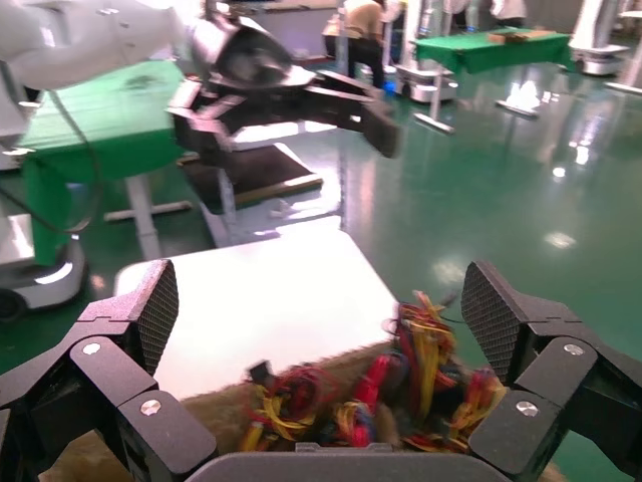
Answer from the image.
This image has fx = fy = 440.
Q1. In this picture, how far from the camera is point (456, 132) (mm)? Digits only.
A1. 3804

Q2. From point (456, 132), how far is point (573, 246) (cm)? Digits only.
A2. 178.9

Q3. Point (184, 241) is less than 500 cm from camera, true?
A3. yes

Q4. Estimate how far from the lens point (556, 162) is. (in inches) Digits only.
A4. 126.4

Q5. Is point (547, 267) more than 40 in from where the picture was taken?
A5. yes

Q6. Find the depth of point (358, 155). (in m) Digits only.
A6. 3.384

